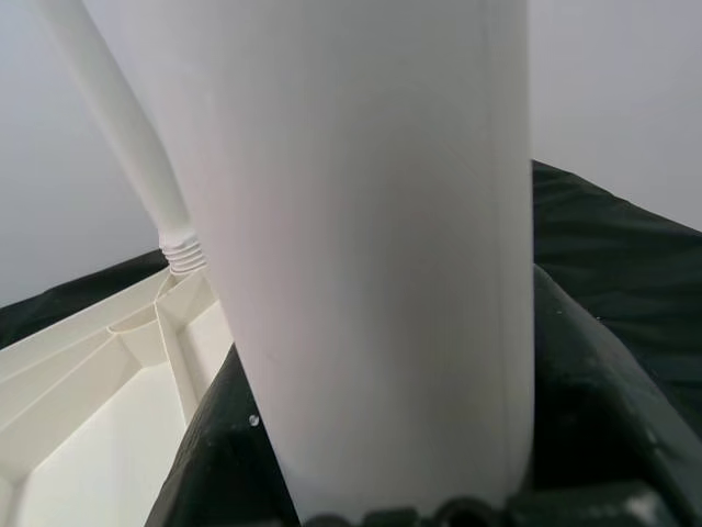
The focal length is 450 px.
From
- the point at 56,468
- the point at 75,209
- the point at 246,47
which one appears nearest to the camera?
the point at 246,47

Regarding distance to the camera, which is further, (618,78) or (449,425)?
(618,78)

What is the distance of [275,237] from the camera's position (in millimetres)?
56

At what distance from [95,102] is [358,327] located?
294 mm

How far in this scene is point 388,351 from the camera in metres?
0.058

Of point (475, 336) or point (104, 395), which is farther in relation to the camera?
point (104, 395)

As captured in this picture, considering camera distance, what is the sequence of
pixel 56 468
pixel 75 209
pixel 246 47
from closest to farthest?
1. pixel 246 47
2. pixel 56 468
3. pixel 75 209

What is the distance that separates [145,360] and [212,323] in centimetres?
5.4

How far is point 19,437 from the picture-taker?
0.863 ft

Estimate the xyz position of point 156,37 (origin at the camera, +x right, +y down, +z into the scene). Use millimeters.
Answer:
(-23, -25, 51)

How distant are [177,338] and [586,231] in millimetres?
307

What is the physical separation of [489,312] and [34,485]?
31.3 centimetres

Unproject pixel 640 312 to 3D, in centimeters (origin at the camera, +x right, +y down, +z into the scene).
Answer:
(15.0, 2.8, 23.3)

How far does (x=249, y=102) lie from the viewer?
50mm

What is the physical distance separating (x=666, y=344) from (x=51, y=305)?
532 mm

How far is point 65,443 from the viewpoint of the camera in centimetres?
28.4

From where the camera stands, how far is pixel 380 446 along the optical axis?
0.058m

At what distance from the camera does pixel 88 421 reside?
0.969 feet

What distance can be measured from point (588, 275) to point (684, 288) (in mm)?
48

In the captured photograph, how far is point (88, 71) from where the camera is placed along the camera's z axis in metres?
0.271

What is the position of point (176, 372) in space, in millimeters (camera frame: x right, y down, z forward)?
(-113, 73, 283)

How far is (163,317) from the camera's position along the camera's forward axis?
1.093 feet

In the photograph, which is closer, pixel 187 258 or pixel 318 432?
pixel 318 432
